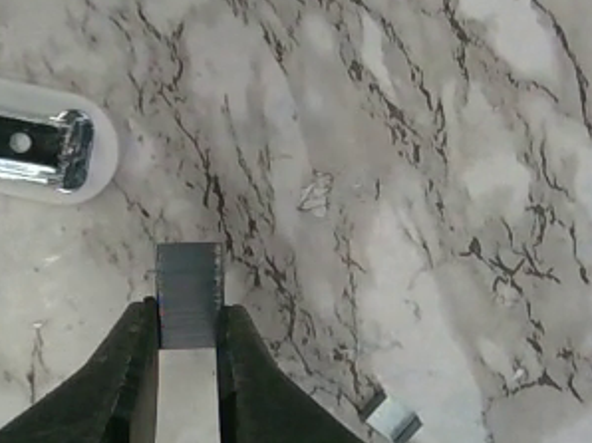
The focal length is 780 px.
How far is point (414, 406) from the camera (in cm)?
20.8
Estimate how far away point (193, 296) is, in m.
0.14
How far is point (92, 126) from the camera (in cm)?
18.4
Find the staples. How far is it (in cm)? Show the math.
Position in the image: (185, 283)
Edge pixels: (157, 295), (223, 295)
Size in the image = 223 - 157 = 66 px
Real size ≈ 1.2 cm
Depth = focal length × real size / size in the image = 780 × 1.2 / 66 = 14.2 cm
